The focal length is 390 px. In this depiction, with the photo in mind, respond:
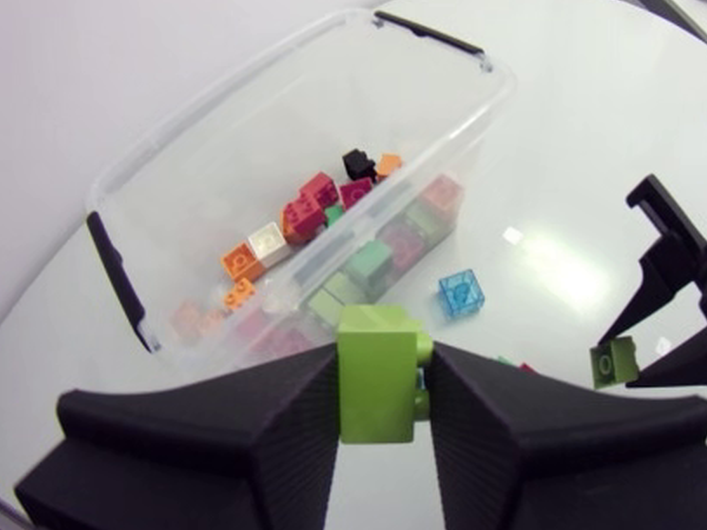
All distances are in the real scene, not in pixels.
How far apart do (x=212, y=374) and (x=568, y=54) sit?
642 millimetres

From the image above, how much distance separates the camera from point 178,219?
12.43 inches

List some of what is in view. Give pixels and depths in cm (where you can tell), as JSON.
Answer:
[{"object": "clear container", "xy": [254, 89]}, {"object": "lime green brick", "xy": [377, 367], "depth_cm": 9.9}]

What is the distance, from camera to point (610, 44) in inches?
19.59

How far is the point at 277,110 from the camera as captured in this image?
32.2cm

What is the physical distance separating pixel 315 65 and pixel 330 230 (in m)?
0.203

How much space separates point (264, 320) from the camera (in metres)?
0.185

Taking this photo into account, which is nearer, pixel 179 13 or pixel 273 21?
pixel 179 13

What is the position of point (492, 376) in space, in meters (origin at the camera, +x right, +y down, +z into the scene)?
(0.027, 0.022, 0.072)

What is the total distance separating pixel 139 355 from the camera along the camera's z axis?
0.375m

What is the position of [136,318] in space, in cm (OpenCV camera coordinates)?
(-11.4, 2.9, 18.4)

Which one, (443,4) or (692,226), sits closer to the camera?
(692,226)

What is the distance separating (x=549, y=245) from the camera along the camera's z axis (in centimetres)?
35.6

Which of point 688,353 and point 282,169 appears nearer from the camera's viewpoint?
point 688,353

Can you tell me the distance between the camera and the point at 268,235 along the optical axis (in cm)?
38.8

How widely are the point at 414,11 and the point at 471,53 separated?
1.544ft

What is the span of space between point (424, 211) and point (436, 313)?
0.107m

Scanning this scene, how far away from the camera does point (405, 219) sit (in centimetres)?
26.6
